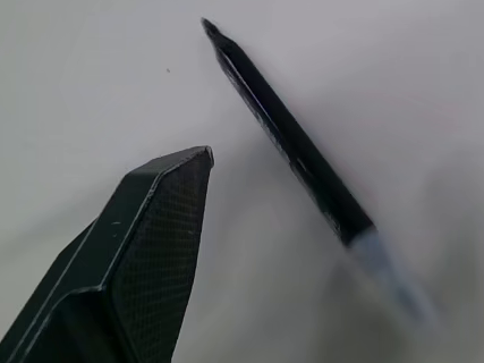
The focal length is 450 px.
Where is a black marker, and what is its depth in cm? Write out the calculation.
Pixel: (353, 225)
Endpoints: (303, 183), (328, 164)
Span in pixels = sqrt((328 - 303)^2 + (183 - 164)^2) = 31 px
Physical span ≈ 1.0 cm
Depth = focal length * physical span / span in pixels = 450 * 1.0 / 31 = 14.5 cm
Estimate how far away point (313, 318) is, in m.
0.12
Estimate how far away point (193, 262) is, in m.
0.09
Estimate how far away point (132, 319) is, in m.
0.06
